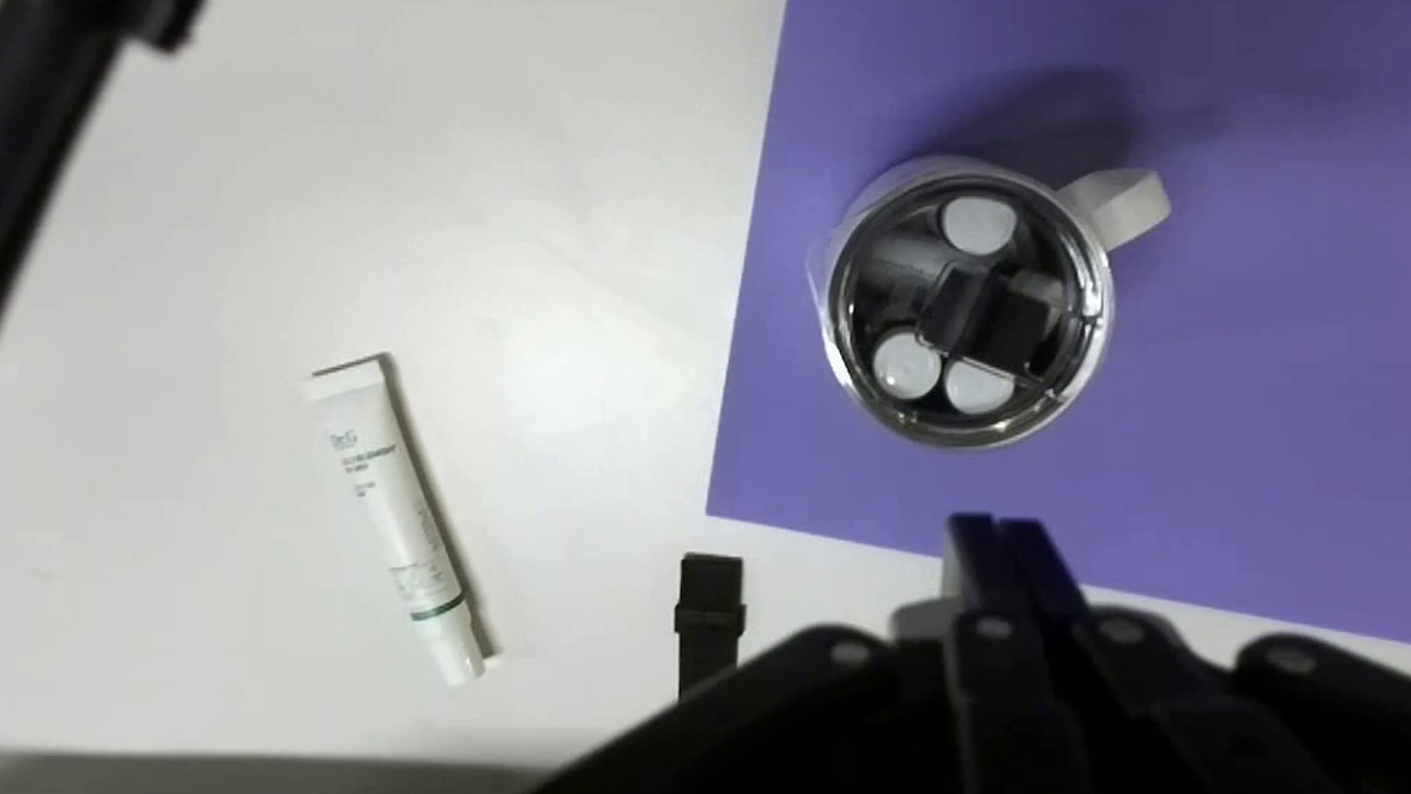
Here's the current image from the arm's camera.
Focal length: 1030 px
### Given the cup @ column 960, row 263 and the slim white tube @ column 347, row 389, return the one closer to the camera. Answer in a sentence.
For the cup @ column 960, row 263 versus the slim white tube @ column 347, row 389, closer to the camera is the cup.

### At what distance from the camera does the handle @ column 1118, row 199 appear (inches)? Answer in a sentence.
The z-distance from the camera to the handle @ column 1118, row 199 is 12.5 inches.

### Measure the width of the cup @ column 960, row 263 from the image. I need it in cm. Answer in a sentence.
The span of the cup @ column 960, row 263 from edge to edge is 8.9 centimeters.

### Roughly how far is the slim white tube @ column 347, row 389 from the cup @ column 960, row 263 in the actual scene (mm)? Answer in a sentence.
The 3D distance between the slim white tube @ column 347, row 389 and the cup @ column 960, row 263 comes to 261 millimeters.

